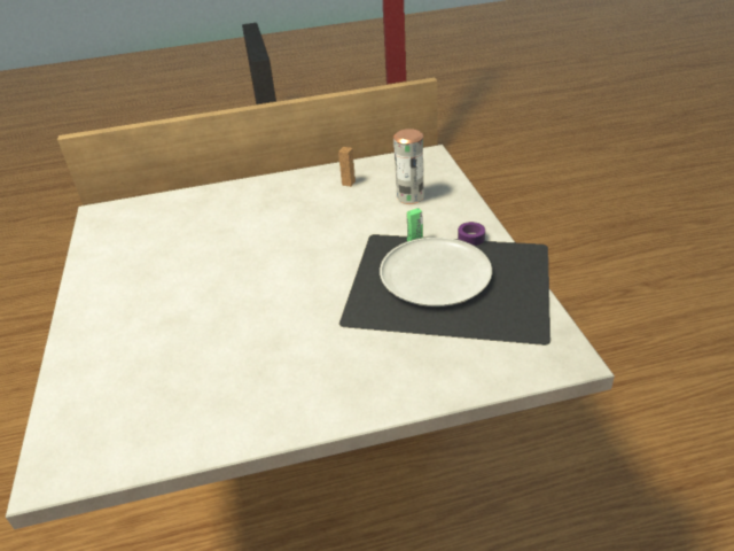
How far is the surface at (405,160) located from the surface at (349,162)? about 14.1 cm
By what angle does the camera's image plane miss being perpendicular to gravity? about 52 degrees
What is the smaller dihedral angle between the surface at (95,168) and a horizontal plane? about 90 degrees
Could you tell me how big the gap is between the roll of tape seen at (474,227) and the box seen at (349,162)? about 27.1 cm
